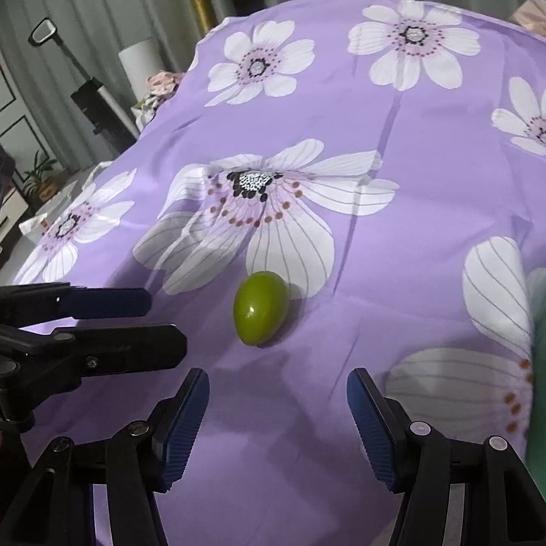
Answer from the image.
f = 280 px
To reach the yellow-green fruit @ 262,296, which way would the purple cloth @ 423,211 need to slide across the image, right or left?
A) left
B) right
A

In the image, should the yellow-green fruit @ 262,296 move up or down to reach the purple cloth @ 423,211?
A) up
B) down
A

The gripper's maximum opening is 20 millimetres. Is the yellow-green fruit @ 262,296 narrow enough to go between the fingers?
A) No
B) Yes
A

